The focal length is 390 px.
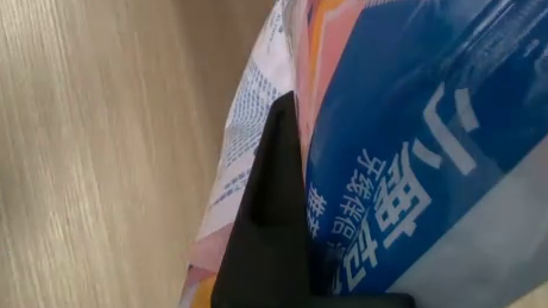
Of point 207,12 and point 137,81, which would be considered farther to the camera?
point 207,12

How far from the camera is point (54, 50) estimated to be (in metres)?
0.355

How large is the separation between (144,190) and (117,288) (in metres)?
0.093

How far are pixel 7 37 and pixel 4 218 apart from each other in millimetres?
153

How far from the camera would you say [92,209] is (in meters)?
0.360

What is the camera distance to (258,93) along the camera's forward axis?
4.91 inches

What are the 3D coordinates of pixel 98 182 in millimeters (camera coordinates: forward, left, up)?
(367, 164, -26)

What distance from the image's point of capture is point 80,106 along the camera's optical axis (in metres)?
0.365

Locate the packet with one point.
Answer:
(473, 119)

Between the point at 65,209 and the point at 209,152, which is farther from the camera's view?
the point at 209,152

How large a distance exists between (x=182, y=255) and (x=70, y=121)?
173mm

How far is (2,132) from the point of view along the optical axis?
320 millimetres

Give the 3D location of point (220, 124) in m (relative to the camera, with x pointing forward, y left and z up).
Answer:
(0.477, 0.065, 0.037)

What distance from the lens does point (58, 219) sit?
0.340m

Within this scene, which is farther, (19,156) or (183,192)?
(183,192)

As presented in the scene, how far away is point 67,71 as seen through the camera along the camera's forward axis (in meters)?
0.361

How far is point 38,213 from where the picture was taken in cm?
33.0

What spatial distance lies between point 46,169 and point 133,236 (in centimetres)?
10.0
